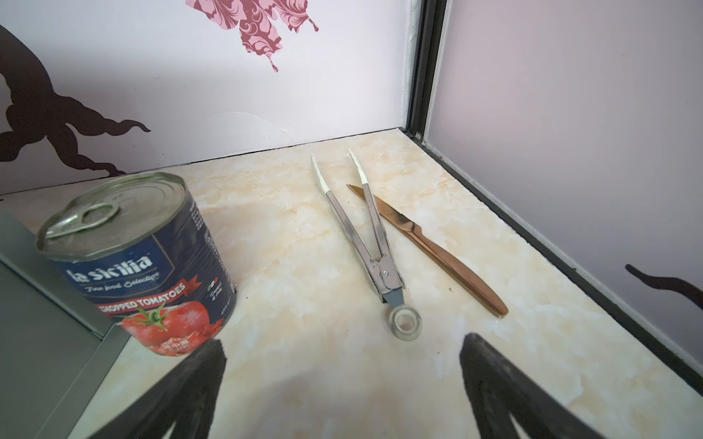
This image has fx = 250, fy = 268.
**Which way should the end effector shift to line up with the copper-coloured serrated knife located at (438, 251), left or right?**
right

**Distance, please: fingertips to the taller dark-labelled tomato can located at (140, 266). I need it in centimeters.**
11.7

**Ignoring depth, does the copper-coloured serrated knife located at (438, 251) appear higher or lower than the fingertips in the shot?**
higher

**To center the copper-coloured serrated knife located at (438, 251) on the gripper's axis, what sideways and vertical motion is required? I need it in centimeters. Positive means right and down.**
(9.8, 5.7)

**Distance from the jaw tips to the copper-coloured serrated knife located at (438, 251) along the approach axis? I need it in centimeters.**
13.6

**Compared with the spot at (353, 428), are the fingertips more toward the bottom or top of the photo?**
top

